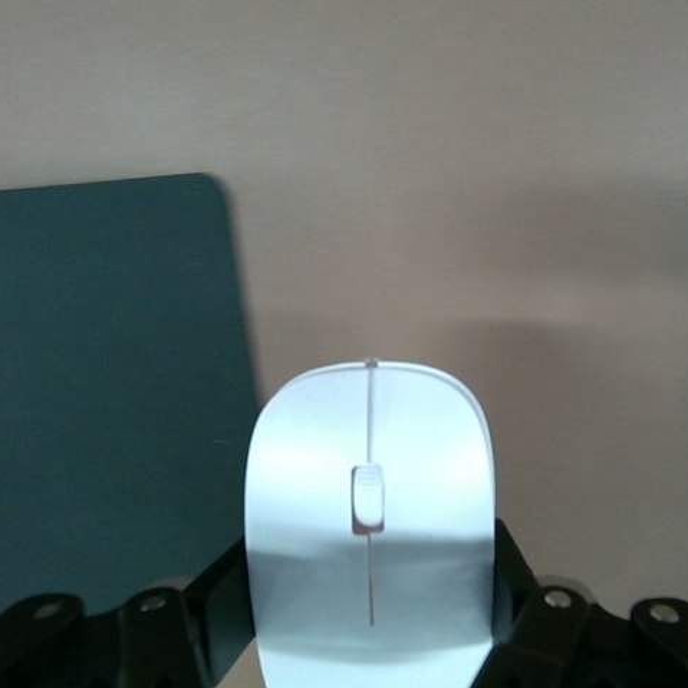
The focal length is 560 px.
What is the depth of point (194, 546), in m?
0.249
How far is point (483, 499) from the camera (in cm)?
12.7
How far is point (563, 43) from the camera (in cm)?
17.8
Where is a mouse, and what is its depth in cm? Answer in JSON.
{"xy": [369, 501], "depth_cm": 12.6}
